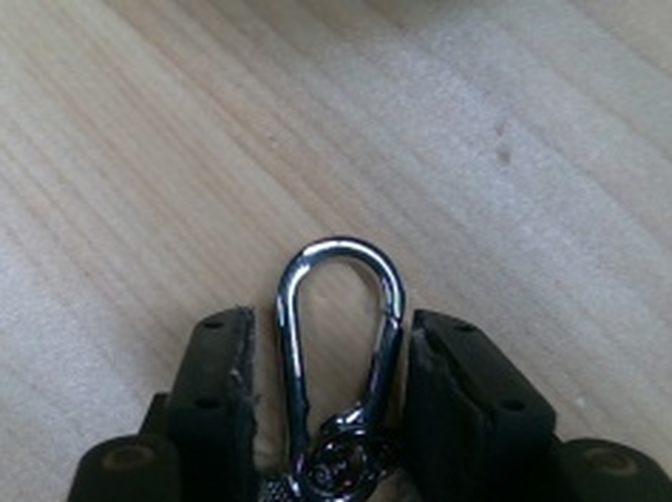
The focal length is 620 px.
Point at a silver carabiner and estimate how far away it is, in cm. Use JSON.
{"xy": [341, 463], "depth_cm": 9.4}
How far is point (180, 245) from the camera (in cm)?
10.6
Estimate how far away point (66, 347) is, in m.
0.107
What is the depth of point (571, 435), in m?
0.115
